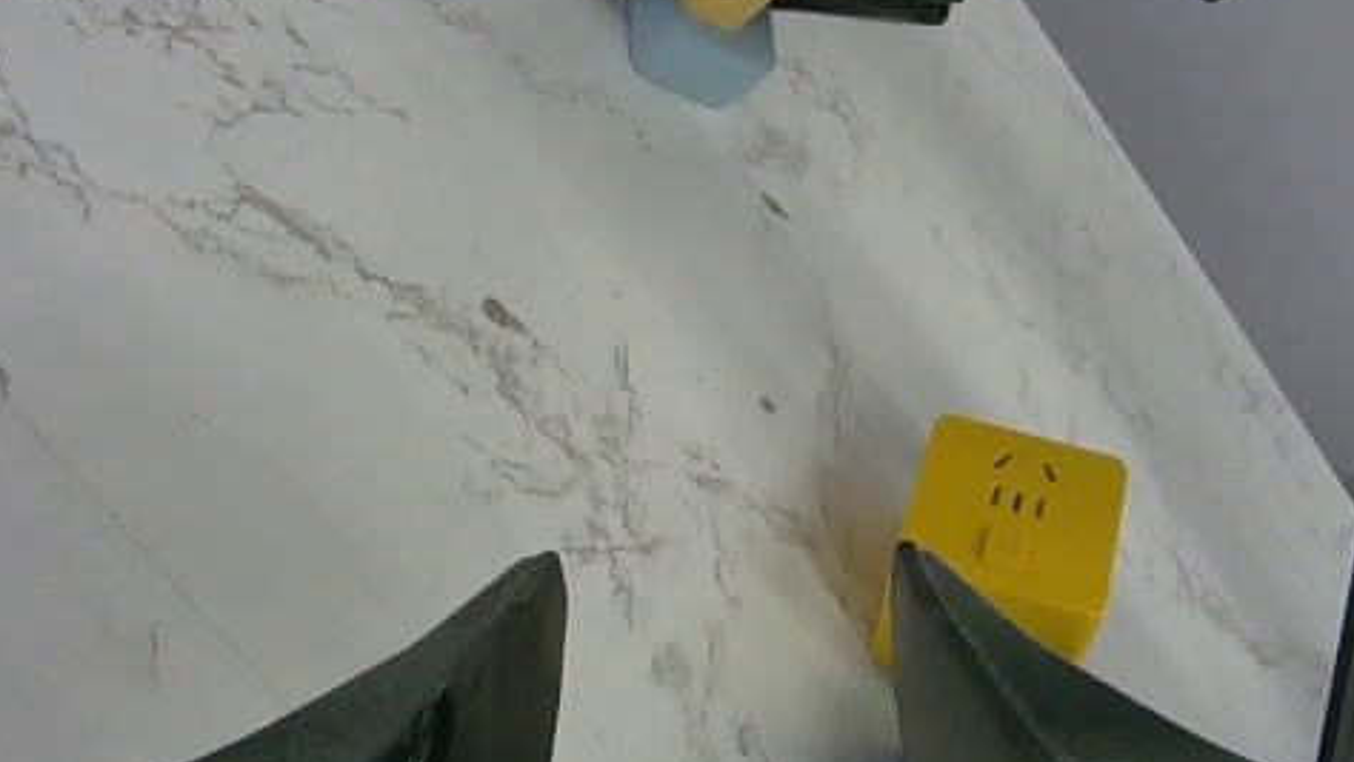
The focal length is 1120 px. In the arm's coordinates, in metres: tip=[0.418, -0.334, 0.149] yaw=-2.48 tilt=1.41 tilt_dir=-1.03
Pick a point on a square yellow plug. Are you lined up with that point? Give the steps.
Square yellow plug: pixel (1021, 509)
Spot straight below the gripper: (361, 757)
Error right in the picture ≈ 0.157 m
Error up in the picture ≈ 0.080 m
Picture right, in the arm's axes = (cos(yaw), sin(yaw)) = (cos(-2.48), sin(-2.48)) = (-0.789, -0.614)
Picture up, in the arm's axes = (-sin(yaw), cos(yaw)) = (0.614, -0.789)
Move = error right × picture right + error up × picture up = 0.157 × (-0.789, -0.614) + 0.080 × (0.614, -0.789) = (-0.075, -0.160) m
Target = tip + move = (0.418, -0.334) + (-0.075, -0.160) = (0.343, -0.494) m
Distance to move = √((-0.075)² + (-0.160)²) = 0.177 m
Lined up (within 0.02 m)? 0.177 ≥ 0.02, so no
